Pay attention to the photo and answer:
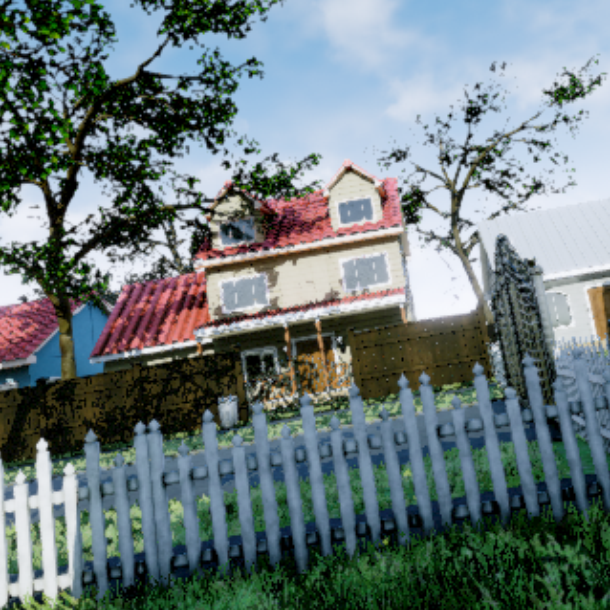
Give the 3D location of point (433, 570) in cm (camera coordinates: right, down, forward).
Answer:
(66, 131, 311)

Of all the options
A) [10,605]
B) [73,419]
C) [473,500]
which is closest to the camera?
[473,500]

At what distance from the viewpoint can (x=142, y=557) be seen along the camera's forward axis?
20.3ft

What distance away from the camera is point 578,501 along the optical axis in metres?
4.25

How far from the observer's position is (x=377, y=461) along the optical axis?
9541 millimetres

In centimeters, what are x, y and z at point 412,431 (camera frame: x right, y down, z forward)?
(82, 91, 453)

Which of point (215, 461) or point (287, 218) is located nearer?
point (215, 461)

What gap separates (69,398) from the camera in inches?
895

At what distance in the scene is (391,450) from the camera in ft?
15.0

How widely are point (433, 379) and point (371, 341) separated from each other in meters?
2.40

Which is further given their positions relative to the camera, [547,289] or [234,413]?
[547,289]

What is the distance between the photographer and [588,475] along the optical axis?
218 inches

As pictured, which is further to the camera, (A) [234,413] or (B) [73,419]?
(B) [73,419]

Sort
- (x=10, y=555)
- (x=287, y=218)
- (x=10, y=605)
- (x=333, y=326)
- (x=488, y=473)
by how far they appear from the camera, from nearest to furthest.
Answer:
(x=10, y=605) < (x=488, y=473) < (x=10, y=555) < (x=333, y=326) < (x=287, y=218)

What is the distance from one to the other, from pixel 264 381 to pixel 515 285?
14.1 meters

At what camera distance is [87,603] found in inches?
185

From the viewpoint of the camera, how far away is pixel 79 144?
2306 cm

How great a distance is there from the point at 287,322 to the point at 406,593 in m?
20.2

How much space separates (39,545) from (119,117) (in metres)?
21.1

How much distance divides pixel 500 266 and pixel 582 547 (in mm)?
9277

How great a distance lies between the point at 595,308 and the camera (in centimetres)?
2312

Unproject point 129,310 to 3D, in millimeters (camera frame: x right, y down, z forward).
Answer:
(-7477, 82, 29299)

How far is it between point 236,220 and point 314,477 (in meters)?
22.2
